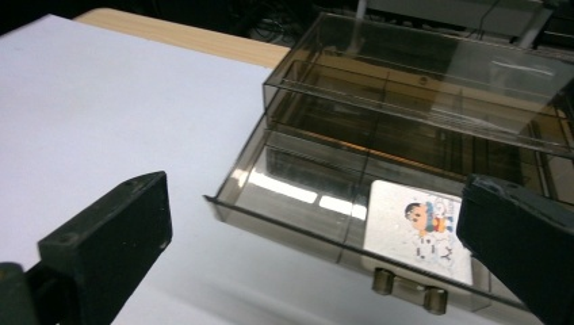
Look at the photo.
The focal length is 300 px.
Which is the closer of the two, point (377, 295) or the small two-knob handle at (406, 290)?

Closer: the small two-knob handle at (406, 290)

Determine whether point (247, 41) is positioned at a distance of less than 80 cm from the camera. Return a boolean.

true

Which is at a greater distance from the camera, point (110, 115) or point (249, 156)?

point (110, 115)

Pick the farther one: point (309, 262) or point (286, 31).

Farther: point (286, 31)

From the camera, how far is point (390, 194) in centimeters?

18.3 cm from the camera.

